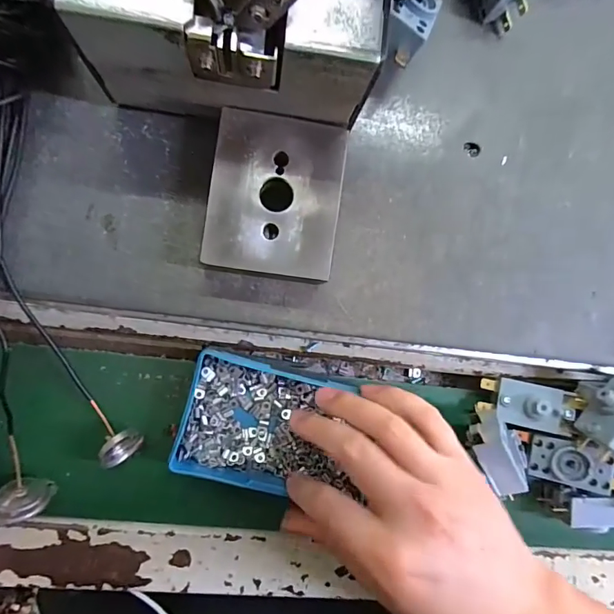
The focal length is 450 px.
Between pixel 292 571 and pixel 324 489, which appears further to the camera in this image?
pixel 292 571

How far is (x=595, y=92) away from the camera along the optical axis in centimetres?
27.8

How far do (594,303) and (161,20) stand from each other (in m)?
0.276

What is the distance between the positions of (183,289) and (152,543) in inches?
6.13

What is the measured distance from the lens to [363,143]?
0.851 ft

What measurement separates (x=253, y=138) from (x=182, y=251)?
0.233 feet

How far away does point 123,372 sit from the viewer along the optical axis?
0.893ft

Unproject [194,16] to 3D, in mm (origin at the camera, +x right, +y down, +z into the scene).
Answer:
(-43, -111, 171)

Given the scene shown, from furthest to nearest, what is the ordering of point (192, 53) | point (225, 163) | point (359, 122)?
point (359, 122) > point (225, 163) > point (192, 53)

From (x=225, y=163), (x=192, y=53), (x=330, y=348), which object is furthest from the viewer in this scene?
(x=330, y=348)

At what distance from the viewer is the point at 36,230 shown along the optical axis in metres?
0.234

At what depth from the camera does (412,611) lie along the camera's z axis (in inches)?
7.85

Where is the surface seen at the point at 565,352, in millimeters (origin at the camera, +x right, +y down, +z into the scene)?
(158, 28, 271)

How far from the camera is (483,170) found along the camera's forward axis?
269 mm

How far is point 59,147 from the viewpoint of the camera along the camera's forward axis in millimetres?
238

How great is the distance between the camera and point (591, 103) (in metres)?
0.277

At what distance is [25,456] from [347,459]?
0.187 meters

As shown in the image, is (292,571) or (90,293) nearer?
(90,293)

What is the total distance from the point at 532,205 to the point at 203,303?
0.206m

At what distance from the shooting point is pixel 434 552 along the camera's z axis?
0.201 meters

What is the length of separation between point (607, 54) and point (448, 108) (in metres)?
0.114

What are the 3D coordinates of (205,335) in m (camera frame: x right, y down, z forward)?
(-0.063, 0.018, 0.277)

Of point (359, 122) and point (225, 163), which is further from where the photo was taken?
point (359, 122)
